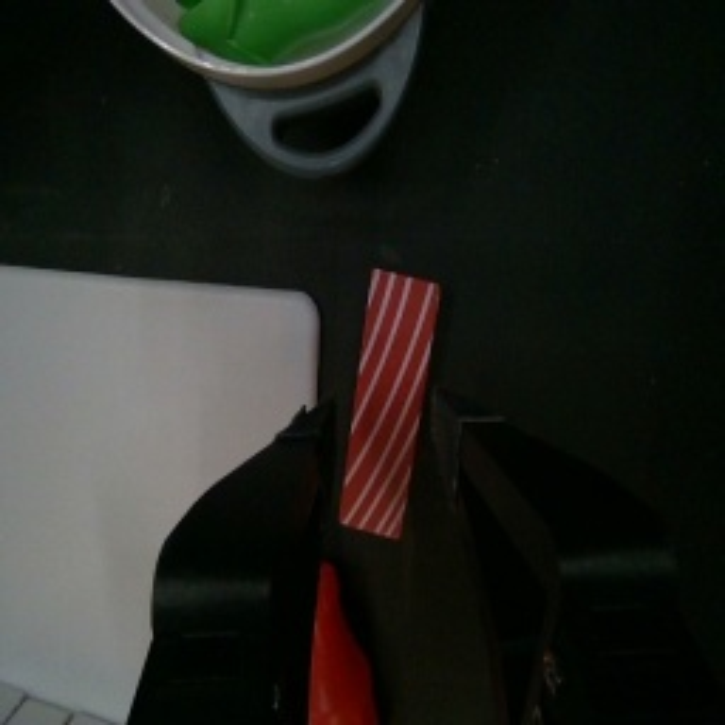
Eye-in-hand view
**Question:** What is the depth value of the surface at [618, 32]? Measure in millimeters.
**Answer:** 134mm.

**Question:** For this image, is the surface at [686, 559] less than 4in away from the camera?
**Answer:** No.

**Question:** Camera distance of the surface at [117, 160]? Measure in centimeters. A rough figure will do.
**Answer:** 16cm.

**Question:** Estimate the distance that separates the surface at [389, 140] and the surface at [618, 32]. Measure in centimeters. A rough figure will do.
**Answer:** 7cm.

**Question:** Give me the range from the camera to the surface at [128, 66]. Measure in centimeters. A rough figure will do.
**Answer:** 15cm.

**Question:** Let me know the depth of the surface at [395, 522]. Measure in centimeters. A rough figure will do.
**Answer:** 16cm.

